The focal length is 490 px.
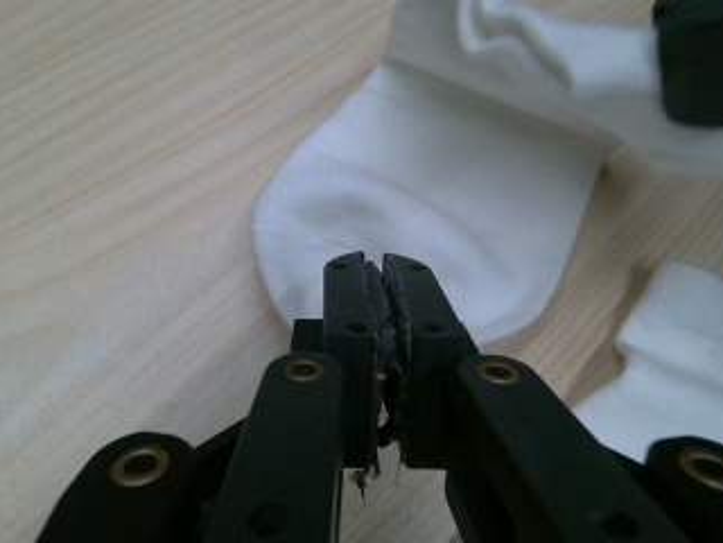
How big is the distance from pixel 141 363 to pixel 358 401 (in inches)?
2.62

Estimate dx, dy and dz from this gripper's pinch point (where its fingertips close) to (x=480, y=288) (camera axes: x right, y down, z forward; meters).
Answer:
(0.027, -0.003, 0.011)

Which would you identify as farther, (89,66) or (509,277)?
(89,66)

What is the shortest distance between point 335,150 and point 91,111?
0.255 feet

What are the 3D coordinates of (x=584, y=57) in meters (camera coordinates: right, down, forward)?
(0.046, -0.044, 0.103)

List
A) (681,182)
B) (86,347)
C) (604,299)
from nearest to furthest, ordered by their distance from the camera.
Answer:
1. (86,347)
2. (604,299)
3. (681,182)

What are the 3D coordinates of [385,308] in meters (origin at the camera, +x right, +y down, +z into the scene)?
(0.004, 0.007, 0.093)

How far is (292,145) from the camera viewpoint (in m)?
0.151

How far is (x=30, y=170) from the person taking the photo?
135mm

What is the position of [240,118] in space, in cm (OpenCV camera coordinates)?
(-3.9, -4.8, 15.4)

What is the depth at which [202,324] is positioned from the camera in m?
0.123

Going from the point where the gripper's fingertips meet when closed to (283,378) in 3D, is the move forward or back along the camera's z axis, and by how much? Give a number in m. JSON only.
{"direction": "back", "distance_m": 0.047}

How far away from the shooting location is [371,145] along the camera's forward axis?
0.147 m

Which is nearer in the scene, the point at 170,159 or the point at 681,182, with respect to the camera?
the point at 170,159

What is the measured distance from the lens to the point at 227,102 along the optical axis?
0.156m

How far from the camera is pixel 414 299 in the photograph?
0.280ft

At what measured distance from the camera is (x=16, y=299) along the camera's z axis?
11.9 centimetres

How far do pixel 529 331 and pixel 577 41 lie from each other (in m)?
0.069

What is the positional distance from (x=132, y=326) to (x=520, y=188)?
0.114m

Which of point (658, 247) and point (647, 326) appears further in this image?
point (658, 247)

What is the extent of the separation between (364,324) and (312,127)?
95 millimetres

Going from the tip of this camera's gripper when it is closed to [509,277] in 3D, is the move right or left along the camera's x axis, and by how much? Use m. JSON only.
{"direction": "right", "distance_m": 0.035}

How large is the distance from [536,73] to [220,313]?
0.091 m

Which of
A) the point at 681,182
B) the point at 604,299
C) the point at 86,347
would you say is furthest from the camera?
the point at 681,182

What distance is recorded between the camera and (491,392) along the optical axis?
66 millimetres

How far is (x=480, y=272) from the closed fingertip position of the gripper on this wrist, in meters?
0.031

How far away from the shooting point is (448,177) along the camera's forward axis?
0.476ft
